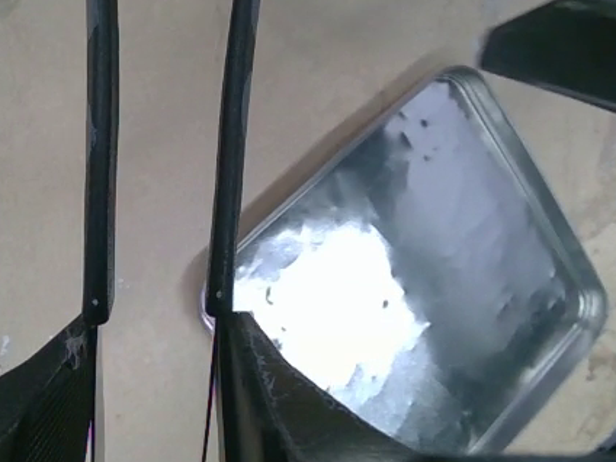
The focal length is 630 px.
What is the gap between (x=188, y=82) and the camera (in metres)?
0.278

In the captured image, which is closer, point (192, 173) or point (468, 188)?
point (192, 173)

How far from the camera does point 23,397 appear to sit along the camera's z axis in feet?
0.284

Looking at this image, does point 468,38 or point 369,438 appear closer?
point 369,438

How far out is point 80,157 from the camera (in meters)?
0.259

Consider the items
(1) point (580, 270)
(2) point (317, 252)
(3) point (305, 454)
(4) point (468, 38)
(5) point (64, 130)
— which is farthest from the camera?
(1) point (580, 270)

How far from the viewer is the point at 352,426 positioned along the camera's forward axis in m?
0.089

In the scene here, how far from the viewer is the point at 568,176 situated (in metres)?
0.382

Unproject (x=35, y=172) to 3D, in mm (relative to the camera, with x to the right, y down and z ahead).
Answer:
(-116, -25, 251)

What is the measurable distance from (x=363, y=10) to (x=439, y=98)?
5.8 cm

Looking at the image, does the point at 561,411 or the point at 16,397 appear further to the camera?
the point at 561,411

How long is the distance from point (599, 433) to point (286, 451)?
0.392m

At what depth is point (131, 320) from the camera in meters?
0.276

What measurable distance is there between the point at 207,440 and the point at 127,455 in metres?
0.038

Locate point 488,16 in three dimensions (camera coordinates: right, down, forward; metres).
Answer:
(0.093, -0.114, 0.348)

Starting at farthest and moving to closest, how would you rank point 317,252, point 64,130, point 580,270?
1. point 580,270
2. point 317,252
3. point 64,130

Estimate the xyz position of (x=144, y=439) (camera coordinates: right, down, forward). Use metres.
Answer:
(-0.077, 0.097, 0.284)

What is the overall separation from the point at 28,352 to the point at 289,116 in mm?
162

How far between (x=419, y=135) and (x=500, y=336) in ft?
0.400

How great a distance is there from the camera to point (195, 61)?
0.278 m

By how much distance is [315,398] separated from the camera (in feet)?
0.324

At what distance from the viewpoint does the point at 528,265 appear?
36.8 centimetres

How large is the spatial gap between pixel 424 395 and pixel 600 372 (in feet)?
0.423
